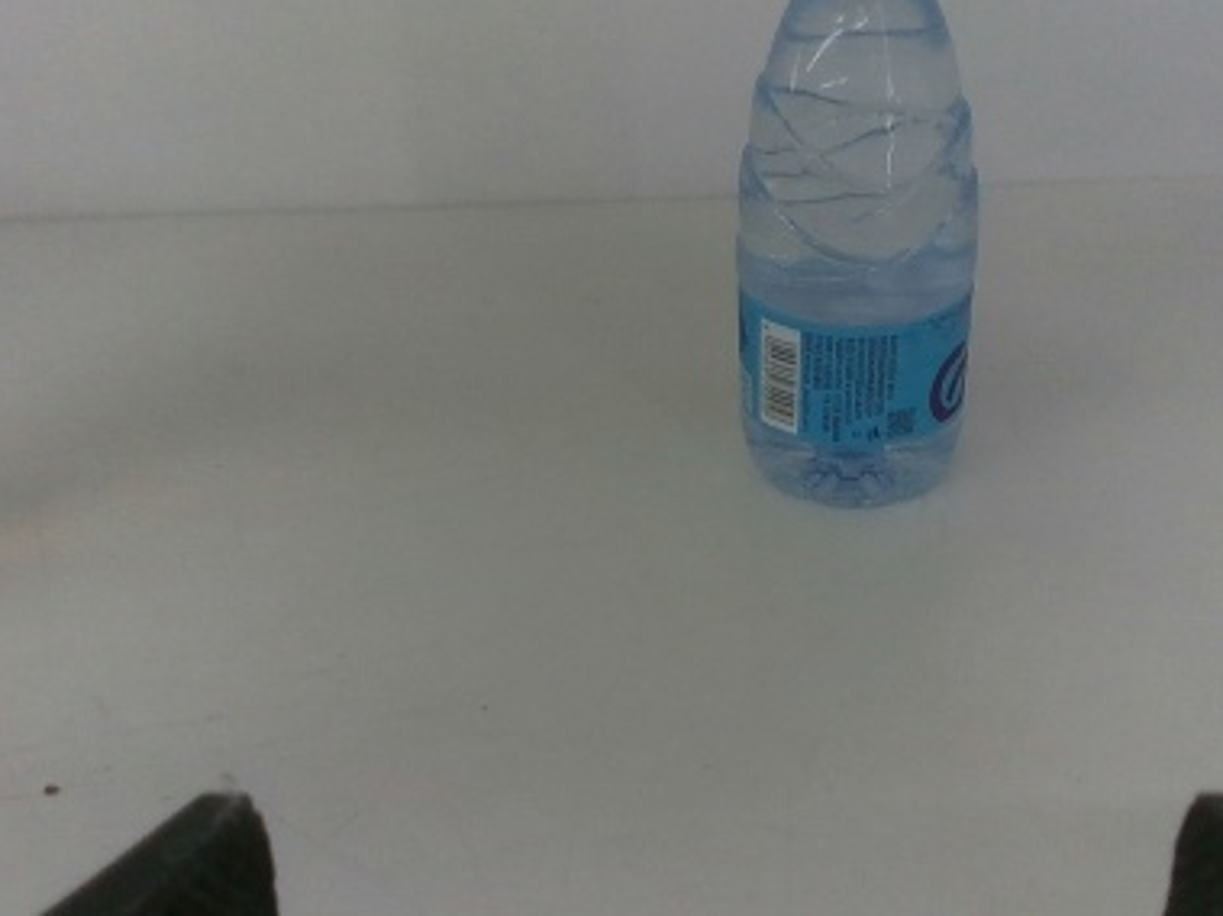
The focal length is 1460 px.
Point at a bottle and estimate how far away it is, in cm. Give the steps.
Position in the image: (859, 182)
Opposite edges: (740, 220), (976, 220)
Size in pixels = 976 - 740 = 236 px
True size ≈ 6.1 cm
Depth = focal length * true size / size in pixels = 1460 * 6.1 / 236 = 37.7 cm
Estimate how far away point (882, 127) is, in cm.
35.7
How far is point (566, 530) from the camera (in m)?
0.426
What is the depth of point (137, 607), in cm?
40.5
